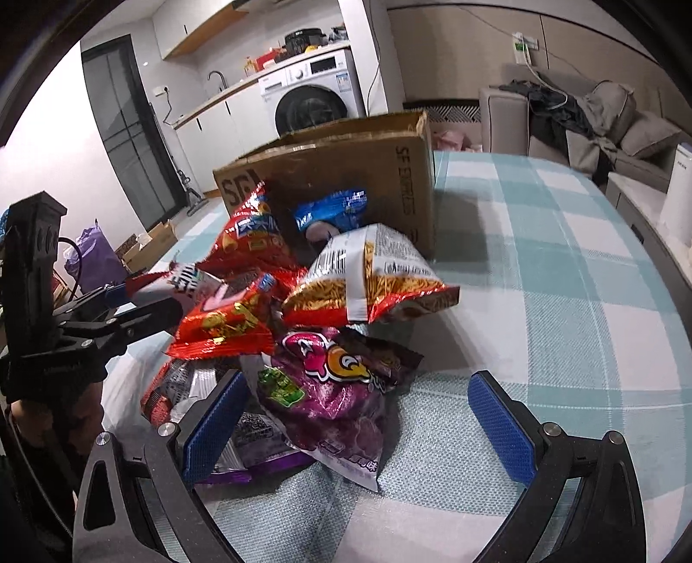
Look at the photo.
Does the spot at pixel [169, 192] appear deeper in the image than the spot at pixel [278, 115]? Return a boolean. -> true
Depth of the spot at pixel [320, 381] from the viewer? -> 0.13 m
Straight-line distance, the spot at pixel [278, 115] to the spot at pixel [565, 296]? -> 2.00 m
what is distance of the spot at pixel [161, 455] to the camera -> 0.05 m
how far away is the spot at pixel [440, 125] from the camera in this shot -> 1.80 m
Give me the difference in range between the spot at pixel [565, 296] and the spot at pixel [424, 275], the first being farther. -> 0.03 m
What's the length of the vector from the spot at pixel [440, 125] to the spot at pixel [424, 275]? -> 2.29 m
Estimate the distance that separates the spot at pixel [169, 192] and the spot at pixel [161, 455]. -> 3.03 m
